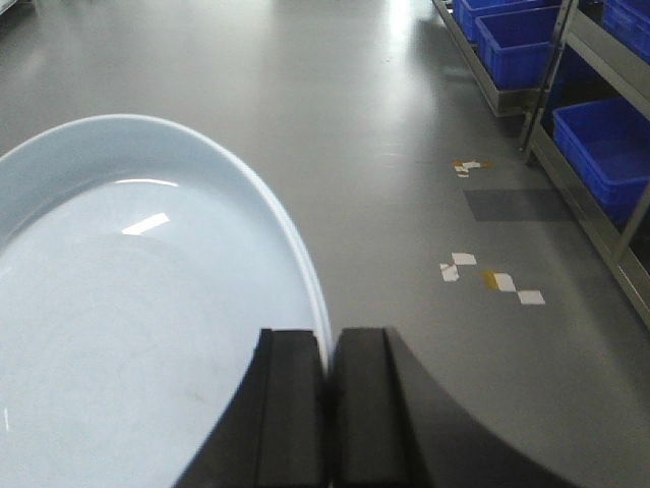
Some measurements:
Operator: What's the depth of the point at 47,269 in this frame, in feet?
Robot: Maybe 0.6 feet.
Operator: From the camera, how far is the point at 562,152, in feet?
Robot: Close to 5.7 feet.
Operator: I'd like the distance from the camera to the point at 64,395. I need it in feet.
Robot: The camera is 0.5 feet from the point at 64,395.
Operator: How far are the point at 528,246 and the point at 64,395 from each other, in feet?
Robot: That's roughly 5.5 feet.
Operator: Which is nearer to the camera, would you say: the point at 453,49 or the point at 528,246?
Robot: The point at 528,246 is the nearer one.
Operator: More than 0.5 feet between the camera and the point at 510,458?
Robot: No.
